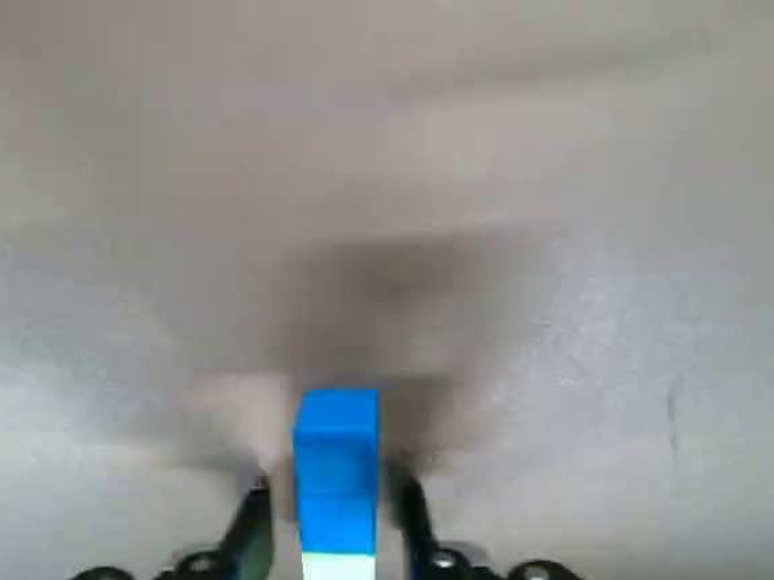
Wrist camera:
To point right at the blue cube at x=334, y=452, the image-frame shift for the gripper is up.
